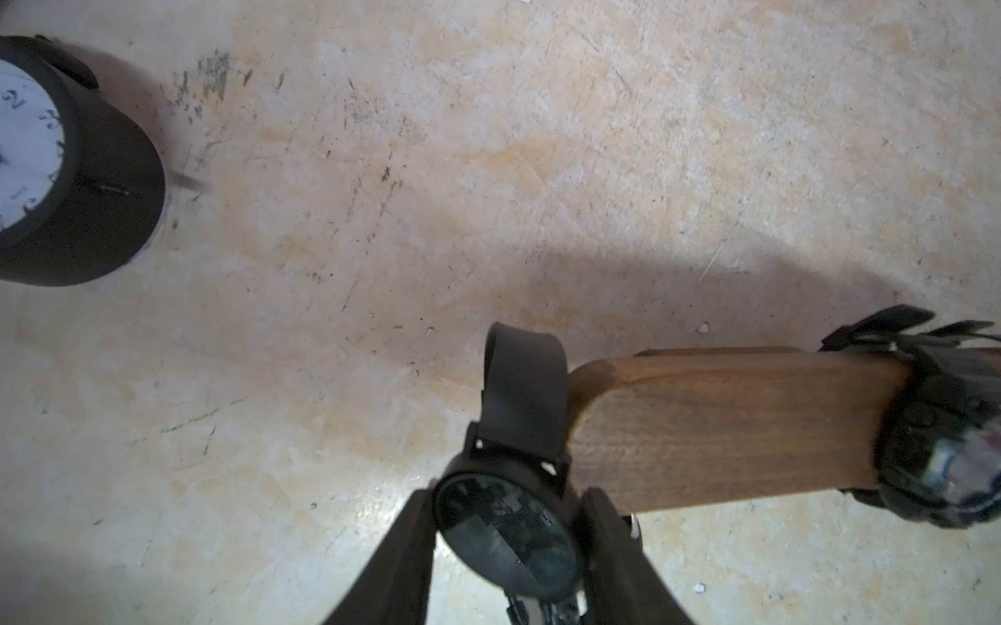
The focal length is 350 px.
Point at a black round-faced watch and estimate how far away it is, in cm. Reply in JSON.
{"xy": [505, 500], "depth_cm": 8.1}
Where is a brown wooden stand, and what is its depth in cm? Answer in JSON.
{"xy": [696, 426], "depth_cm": 12.1}
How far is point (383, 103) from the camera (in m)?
0.20
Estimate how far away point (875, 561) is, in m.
0.23
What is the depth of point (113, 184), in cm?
14.6
